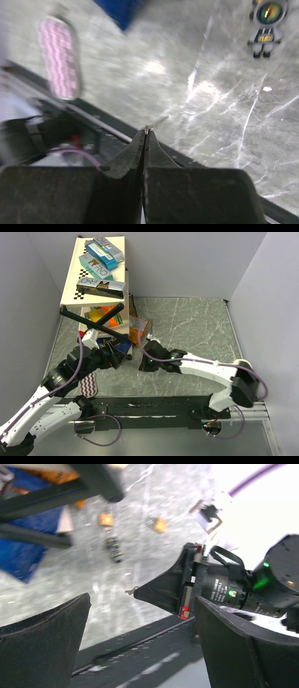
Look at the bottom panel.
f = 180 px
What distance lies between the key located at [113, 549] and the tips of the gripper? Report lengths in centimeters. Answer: 30.4 cm
